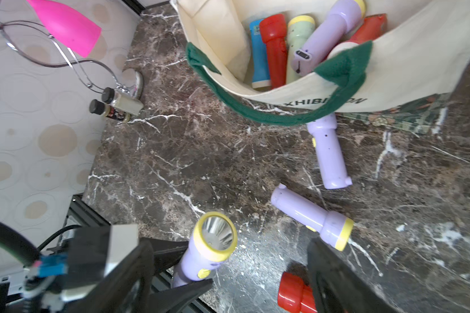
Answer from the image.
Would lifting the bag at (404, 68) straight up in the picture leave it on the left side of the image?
no
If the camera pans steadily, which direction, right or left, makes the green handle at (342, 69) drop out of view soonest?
left
